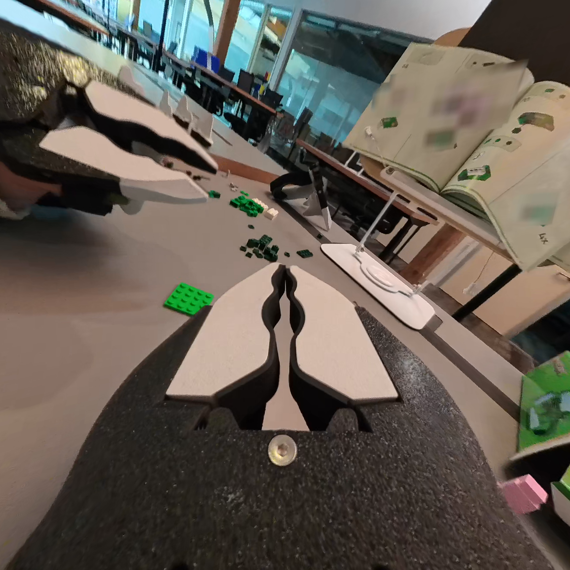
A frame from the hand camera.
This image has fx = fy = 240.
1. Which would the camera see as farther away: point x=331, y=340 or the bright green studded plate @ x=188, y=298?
the bright green studded plate @ x=188, y=298
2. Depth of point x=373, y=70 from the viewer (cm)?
approximately 386 cm
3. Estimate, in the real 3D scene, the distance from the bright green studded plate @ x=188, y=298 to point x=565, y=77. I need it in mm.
approximately 540 mm
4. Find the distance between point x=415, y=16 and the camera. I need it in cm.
approximately 322 cm
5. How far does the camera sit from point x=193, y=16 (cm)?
approximately 450 cm
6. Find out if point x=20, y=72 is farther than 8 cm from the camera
yes
